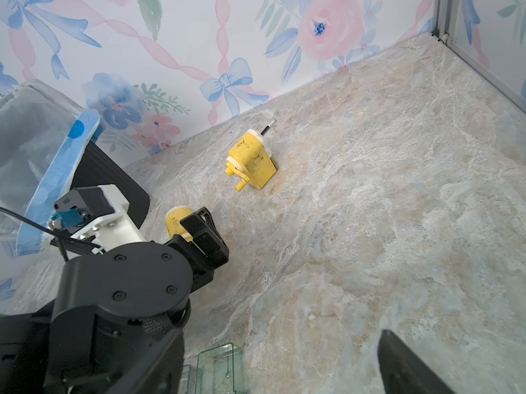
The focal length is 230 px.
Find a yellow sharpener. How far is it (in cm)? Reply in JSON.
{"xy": [251, 162], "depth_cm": 40.5}
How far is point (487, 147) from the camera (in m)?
0.32
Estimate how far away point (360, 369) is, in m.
0.25
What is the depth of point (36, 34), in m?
0.51
